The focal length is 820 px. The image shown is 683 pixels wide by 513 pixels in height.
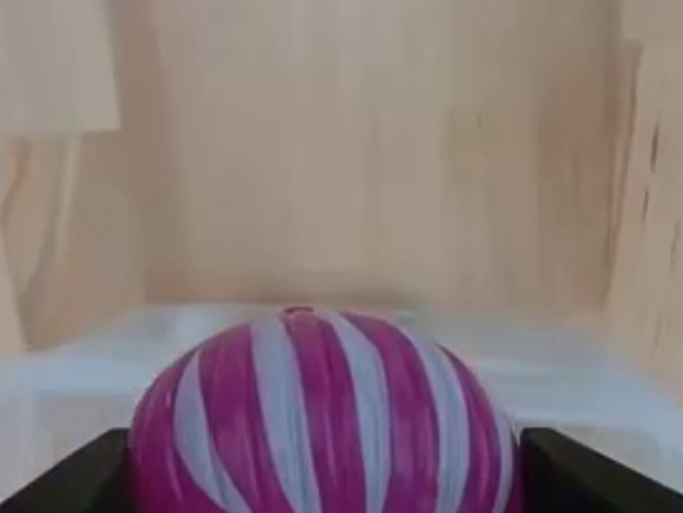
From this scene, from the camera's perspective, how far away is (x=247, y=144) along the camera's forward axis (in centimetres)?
23.8

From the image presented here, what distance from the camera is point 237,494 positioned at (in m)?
0.087

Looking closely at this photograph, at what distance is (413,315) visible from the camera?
24.7 cm

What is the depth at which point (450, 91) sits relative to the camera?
0.228 metres

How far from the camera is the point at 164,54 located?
23.3 centimetres

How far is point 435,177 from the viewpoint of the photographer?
0.235m

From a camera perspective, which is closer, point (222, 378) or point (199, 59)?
point (222, 378)

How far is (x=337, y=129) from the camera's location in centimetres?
23.4

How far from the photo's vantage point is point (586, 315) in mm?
242

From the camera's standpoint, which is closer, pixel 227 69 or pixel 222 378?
pixel 222 378

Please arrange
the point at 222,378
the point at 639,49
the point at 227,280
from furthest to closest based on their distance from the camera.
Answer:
the point at 227,280, the point at 639,49, the point at 222,378

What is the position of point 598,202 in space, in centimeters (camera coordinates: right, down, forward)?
(6.9, -1.4, 23.2)

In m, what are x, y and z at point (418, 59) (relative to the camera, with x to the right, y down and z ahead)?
(0.020, -0.052, 0.226)

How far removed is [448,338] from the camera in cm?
24.8

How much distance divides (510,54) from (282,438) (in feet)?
0.531

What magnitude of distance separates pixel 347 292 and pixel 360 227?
0.067 ft

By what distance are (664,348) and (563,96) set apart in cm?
7.8

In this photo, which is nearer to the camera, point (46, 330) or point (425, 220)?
point (425, 220)

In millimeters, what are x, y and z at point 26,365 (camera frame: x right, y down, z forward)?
(-68, 24, 171)

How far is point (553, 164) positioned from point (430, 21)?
5.1 cm

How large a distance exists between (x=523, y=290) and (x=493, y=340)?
17 mm

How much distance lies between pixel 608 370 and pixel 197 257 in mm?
127

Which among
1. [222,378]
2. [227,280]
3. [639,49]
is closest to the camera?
[222,378]
